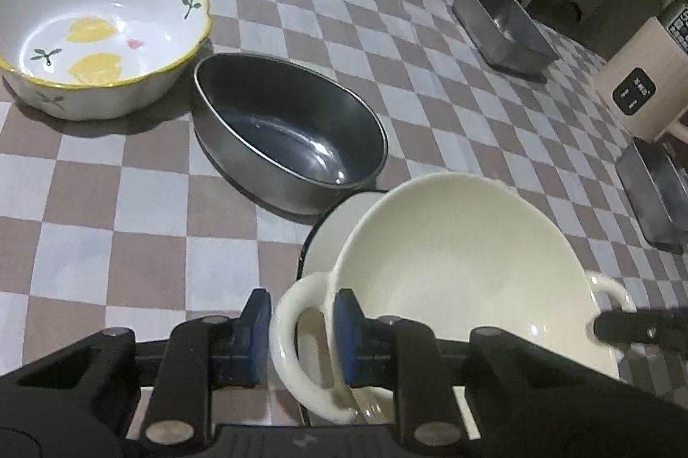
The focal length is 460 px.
camera proximity the dark metal bowl at column 293, row 141 vs the cream bowl at column 464, row 269: The cream bowl
Distance (the cream kettle at column 671, row 80, the cream bowl at column 464, row 269): 54.2cm
the dark metal bowl at column 293, row 141 width across: 10.8cm
